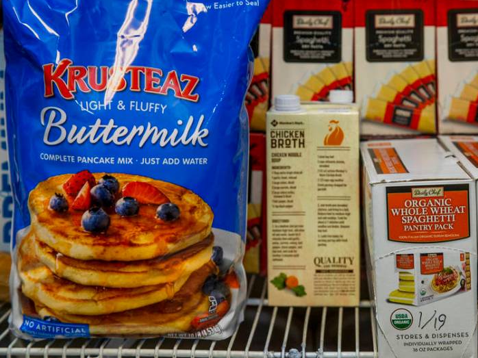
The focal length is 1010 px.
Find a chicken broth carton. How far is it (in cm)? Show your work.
Location: (313, 204)
Edges: (313, 103), (313, 304)
Size in the image = 304 − 103 = 201 px
Real size ≈ 21.1 cm
Distance from the camera = focal length × real size ÷ size in the image = 1010 × 21.1 ÷ 201 = 106.0 cm
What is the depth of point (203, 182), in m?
0.983
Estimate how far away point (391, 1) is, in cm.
114.2
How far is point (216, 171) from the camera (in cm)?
98.6
